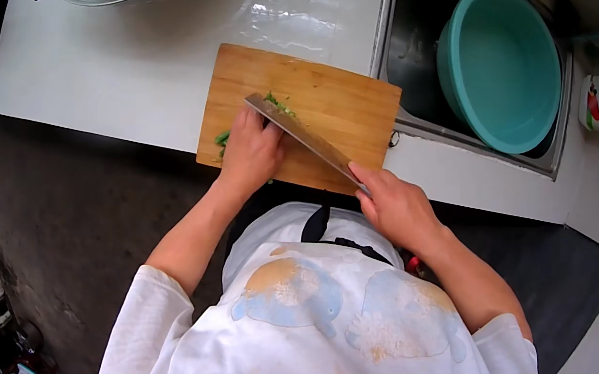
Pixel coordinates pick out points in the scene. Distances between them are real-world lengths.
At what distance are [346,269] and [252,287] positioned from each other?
0.098 metres

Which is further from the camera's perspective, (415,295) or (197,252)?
(197,252)

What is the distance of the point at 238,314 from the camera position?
24.0 centimetres

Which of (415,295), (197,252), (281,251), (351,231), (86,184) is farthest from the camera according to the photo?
(86,184)

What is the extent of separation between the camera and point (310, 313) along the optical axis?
24.0cm

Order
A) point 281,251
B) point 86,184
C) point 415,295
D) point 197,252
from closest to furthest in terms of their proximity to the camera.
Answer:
point 415,295 < point 281,251 < point 197,252 < point 86,184

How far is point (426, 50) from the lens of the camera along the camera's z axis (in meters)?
0.652

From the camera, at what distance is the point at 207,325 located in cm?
24.9

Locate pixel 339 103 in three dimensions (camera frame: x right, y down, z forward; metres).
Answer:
(0.066, -0.133, 0.459)

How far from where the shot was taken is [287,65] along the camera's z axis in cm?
43.1

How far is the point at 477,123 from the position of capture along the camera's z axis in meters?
0.499

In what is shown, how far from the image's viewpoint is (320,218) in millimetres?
398

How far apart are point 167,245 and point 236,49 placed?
0.304m

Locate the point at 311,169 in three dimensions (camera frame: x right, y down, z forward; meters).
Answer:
(0.019, -0.029, 0.478)

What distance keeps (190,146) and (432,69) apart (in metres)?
0.608

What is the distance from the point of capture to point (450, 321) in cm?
24.0

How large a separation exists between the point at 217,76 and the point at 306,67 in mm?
142

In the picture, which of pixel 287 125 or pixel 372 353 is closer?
pixel 372 353

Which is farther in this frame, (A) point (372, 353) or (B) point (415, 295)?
(B) point (415, 295)

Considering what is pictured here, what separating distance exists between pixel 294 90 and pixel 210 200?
0.688 ft

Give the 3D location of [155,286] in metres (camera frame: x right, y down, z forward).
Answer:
(-0.161, 0.116, 0.294)

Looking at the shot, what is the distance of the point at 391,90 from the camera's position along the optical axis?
1.512ft

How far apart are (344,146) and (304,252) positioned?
0.214 metres
